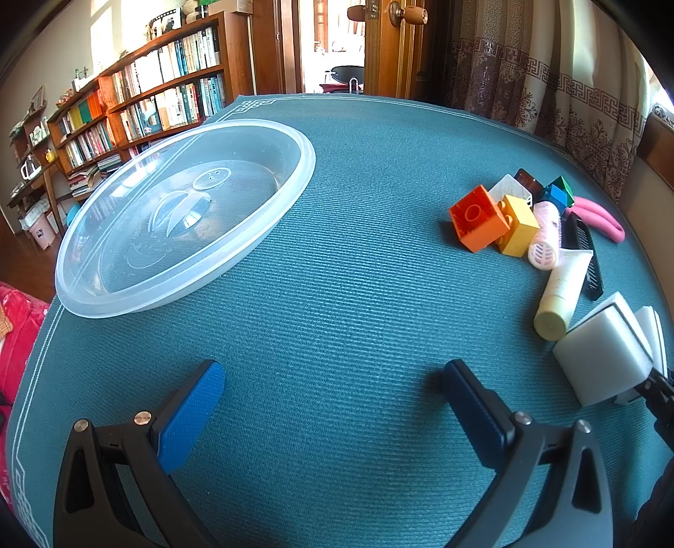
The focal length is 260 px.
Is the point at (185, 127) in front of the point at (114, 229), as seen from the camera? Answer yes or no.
no
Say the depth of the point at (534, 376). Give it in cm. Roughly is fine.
around 10 cm
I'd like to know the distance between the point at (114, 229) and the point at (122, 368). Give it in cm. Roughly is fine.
around 15 cm
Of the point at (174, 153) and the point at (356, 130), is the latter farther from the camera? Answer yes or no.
yes
